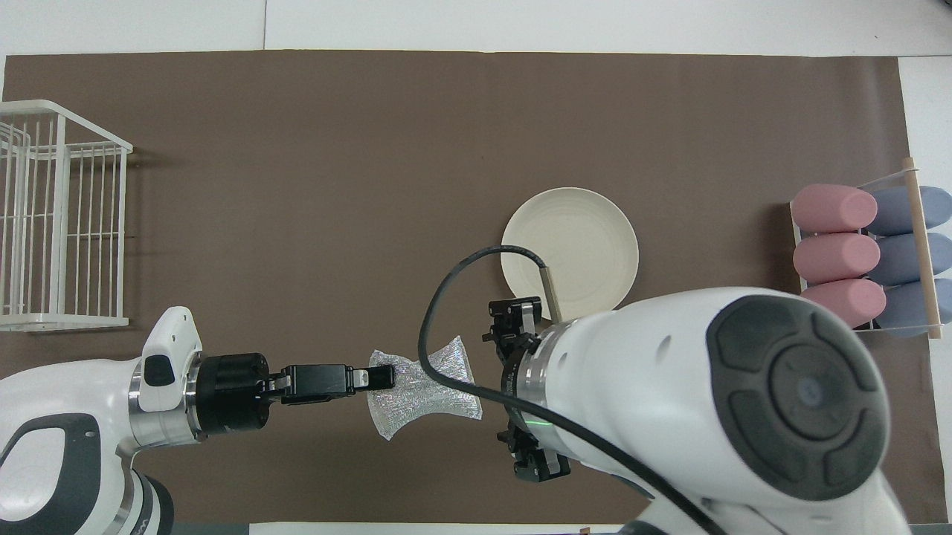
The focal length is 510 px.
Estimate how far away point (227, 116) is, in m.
0.89
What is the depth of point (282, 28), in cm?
91.0
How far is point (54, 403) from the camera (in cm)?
43.8
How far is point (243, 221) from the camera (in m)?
0.86
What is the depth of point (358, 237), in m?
0.87
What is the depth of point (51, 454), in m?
0.40
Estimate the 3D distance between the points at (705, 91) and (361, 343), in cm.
73.3
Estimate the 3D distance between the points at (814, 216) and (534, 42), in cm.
53.6
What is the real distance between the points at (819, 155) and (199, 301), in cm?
108.5
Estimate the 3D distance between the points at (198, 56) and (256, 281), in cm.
42.2
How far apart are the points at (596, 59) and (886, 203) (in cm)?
50.1
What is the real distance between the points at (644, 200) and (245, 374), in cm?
68.0
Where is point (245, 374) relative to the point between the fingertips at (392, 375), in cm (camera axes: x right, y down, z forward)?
-12.9, -1.2, -4.9
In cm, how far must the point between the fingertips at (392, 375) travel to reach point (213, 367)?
16.7
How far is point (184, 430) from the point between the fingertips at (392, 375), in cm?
19.1
